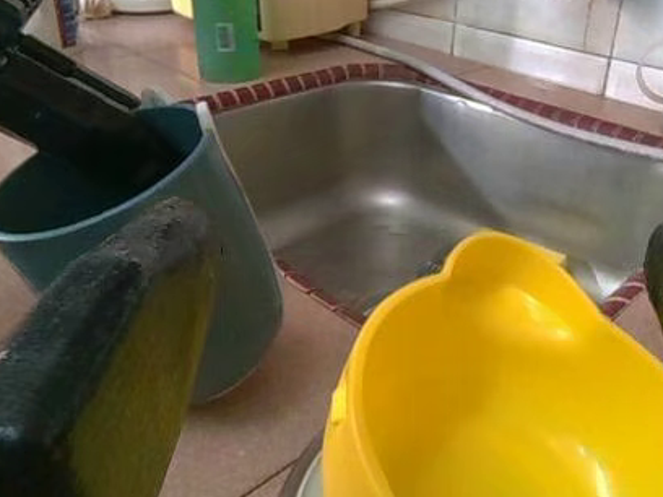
(1) Which of these is closer to the viewer: the spot at pixel (x=298, y=140) or the spot at pixel (x=239, y=481)?
Solution: The spot at pixel (x=239, y=481).
(2) Distance of the spot at pixel (x=147, y=233) from the lens?
Solution: 86 mm.
(3) The spot at pixel (x=205, y=445) — depth?
Solution: 246 mm.
(4) depth of the spot at pixel (x=338, y=80)
Solution: 666 mm.
(5) what is distance of the spot at pixel (x=163, y=210) to the camera
Solution: 94 mm.
(6) What's the range from the camera to the spot at pixel (x=246, y=114)?
Solution: 610 mm.
(7) I'm wondering how far the spot at pixel (x=147, y=233) is from the spot at pixel (x=338, y=80).
Solution: 606 mm.
